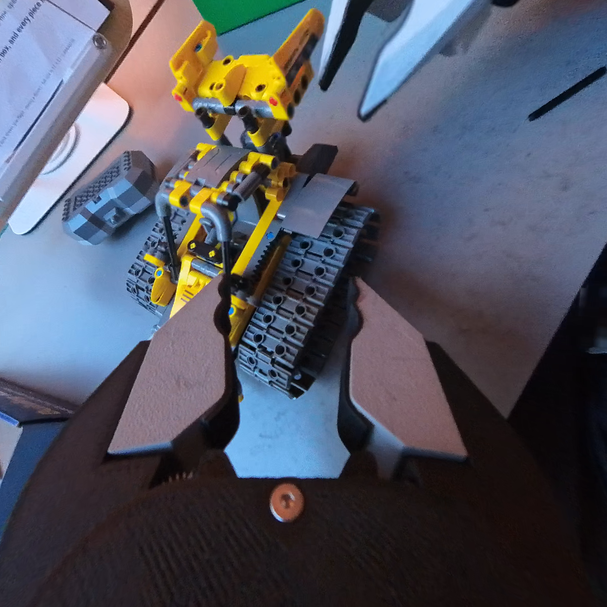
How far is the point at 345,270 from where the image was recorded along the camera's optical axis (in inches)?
7.40

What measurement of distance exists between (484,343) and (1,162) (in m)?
0.432

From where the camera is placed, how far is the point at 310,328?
15.3 cm

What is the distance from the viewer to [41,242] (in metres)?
0.339

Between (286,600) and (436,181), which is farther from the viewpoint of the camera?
(436,181)

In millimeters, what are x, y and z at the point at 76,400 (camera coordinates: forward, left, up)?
(249, 208, -89)

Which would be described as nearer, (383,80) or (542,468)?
(383,80)

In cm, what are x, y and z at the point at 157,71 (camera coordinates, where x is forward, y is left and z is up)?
(36.0, 19.0, 30.0)

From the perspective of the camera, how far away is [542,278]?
0.169 metres

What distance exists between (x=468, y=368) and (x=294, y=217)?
13.1 centimetres

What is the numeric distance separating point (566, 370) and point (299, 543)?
26.3 centimetres

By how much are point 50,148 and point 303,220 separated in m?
0.306

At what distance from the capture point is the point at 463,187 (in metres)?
0.197

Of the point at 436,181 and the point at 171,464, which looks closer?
the point at 171,464

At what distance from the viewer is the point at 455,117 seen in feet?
0.700

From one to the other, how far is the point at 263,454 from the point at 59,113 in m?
0.368

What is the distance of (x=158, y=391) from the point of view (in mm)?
73

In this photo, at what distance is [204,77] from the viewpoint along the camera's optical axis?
15.1cm

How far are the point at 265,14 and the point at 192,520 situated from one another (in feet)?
1.475

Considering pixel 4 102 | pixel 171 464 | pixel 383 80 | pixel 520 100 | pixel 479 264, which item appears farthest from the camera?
pixel 4 102

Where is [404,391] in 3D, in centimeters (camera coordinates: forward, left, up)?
(7.6, -2.6, -2.3)

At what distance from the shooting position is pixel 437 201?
200 mm

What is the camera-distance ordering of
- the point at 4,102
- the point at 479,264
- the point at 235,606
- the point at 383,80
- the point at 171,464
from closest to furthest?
the point at 235,606 → the point at 171,464 → the point at 383,80 → the point at 479,264 → the point at 4,102
